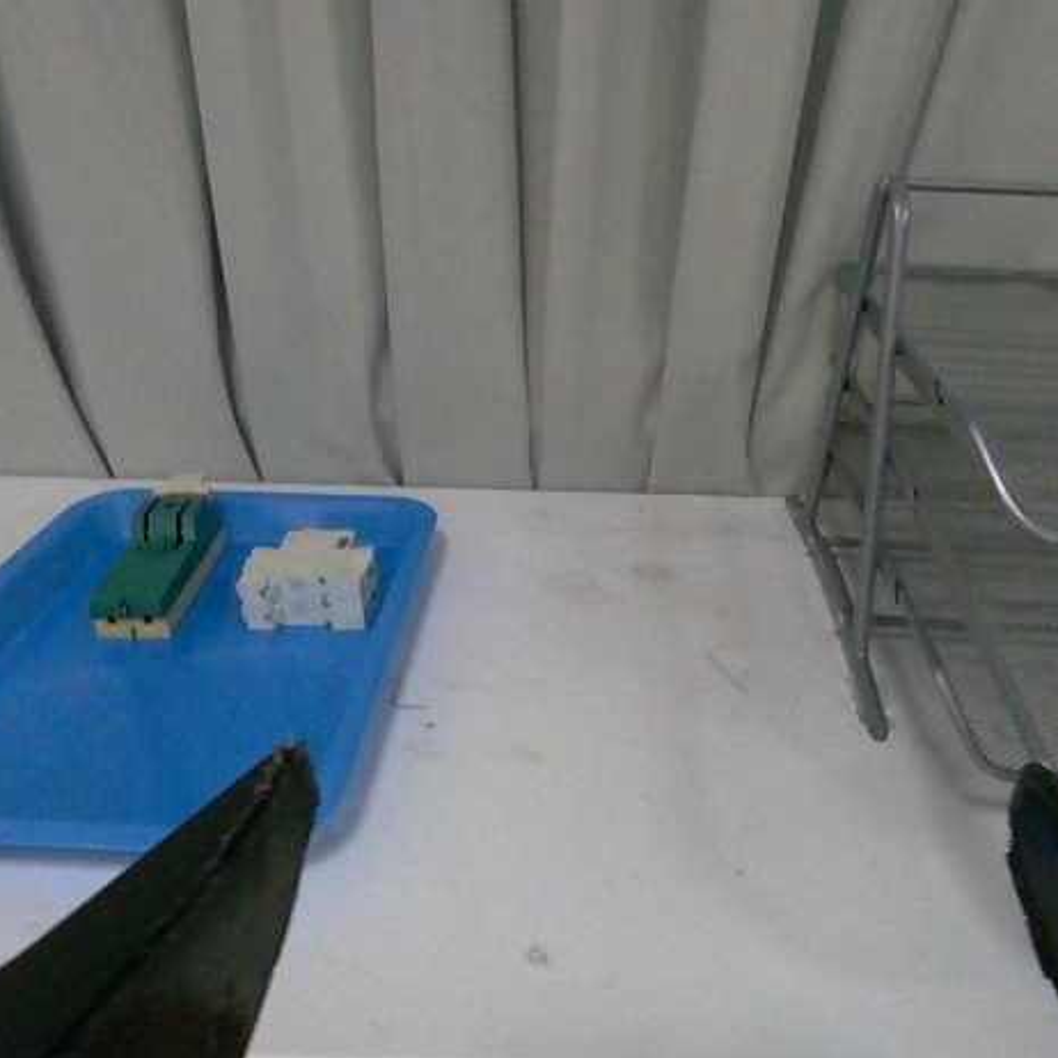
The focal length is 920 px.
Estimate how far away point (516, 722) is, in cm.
50.1
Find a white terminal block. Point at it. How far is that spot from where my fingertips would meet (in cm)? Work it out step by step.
Where the fingertips would meet: at (645, 755), depth ≈ 10.2 cm
White terminal block: at (314, 578), depth ≈ 55.3 cm
Forward = object depth - fingertip depth = 55.3 - 10.2 = 45.1 cm
Right of the fingertips ≈ -16.0 cm
Down from the fingertips ≈ -1.2 cm
Straight-line distance = √(forward² + right² + down²) = √(45.1² + (-16.0)² + (-1.2)²) = 47.9 cm
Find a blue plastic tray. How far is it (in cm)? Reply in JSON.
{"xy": [19, 731], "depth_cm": 49.0}
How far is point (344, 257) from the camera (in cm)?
63.6
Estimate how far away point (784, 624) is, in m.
0.587
